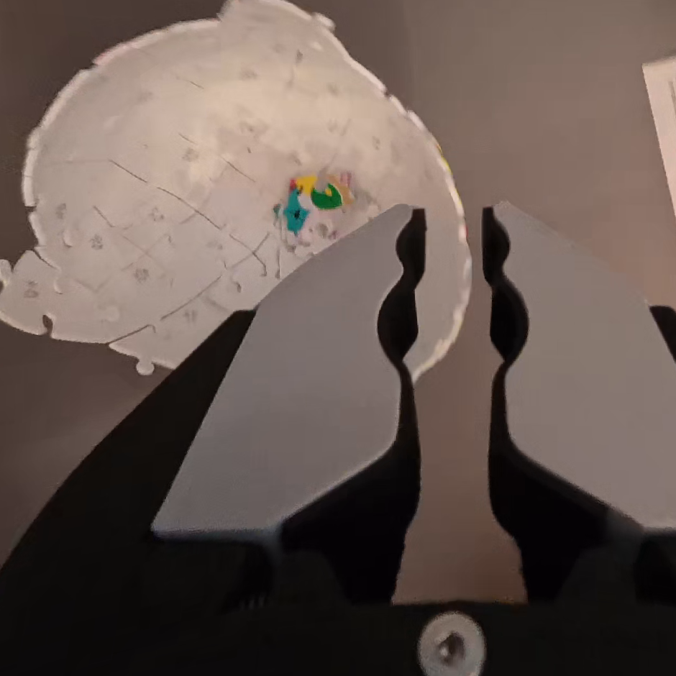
What's the distance between the point at [666, 37] and the point at [267, 595] (inches)? Tell me briefly.

Close to 9.7 inches.

checking depth order, the point at [666, 37] or the point at [231, 23] nearer the camera? Answer in a sentence.

It's the point at [231, 23].

The point at [500, 590] or the shell @ [189, 176], farther from camera? Tell me briefly.

The point at [500, 590].

